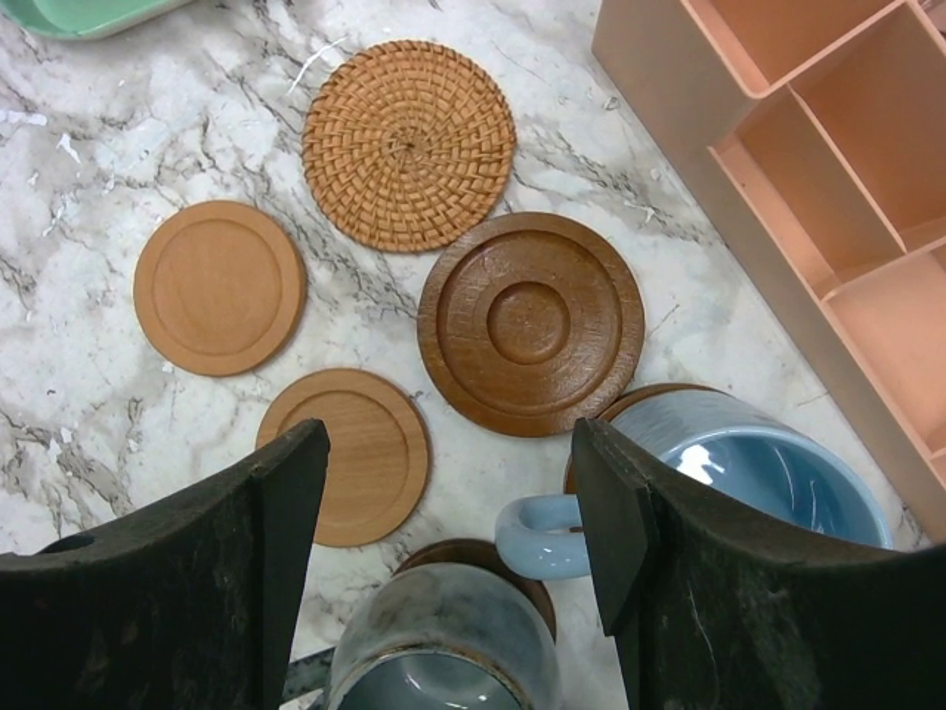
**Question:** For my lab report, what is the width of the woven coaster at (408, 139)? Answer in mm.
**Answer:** 105 millimetres

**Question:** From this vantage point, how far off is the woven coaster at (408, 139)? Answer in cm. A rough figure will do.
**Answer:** 29 centimetres

